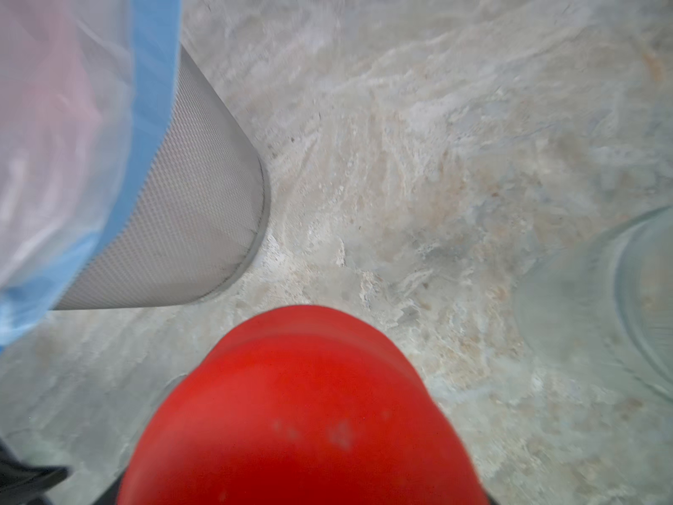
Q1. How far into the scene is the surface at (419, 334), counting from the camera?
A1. 25.8 cm

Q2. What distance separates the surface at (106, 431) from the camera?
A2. 30.1 cm

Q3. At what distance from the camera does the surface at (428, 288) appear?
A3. 26.5 cm

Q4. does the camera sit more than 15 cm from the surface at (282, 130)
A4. yes

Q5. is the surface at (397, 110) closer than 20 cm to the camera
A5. no

